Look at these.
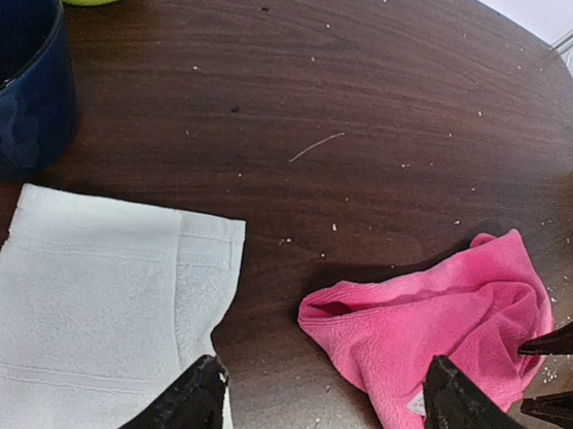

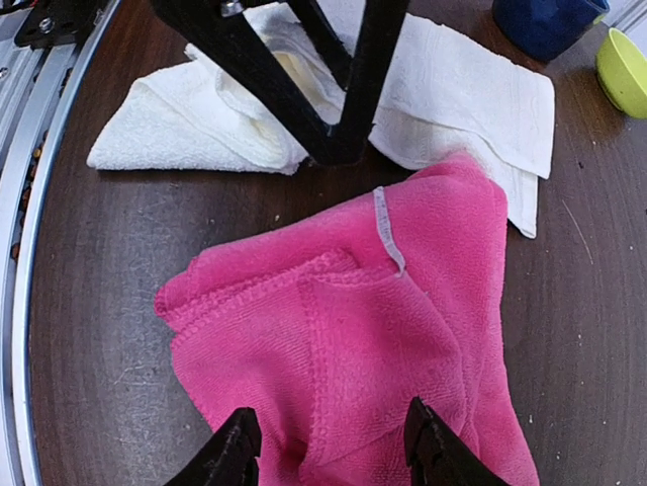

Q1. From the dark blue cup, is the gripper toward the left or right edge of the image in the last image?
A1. left

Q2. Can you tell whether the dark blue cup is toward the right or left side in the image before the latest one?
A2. left

